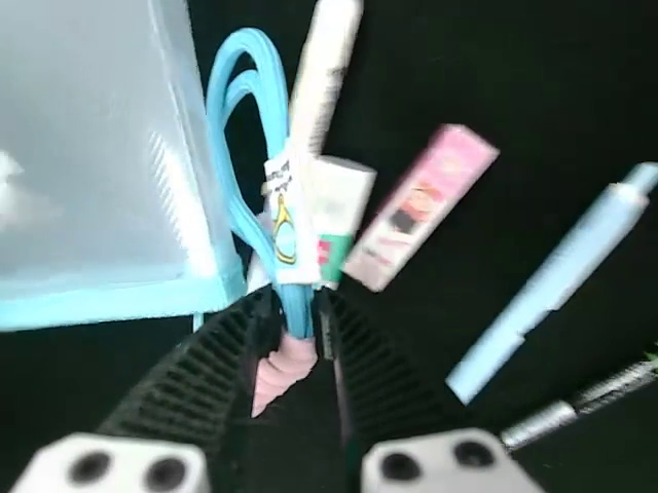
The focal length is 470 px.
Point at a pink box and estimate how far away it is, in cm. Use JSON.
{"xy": [422, 205], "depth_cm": 15.4}
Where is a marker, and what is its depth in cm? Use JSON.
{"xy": [576, 405], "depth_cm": 18.9}
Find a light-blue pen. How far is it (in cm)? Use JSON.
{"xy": [555, 289], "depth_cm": 17.4}
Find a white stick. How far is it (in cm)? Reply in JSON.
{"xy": [326, 62], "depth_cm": 15.2}
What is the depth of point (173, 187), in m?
0.171
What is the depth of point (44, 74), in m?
0.164
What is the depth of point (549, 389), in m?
0.190
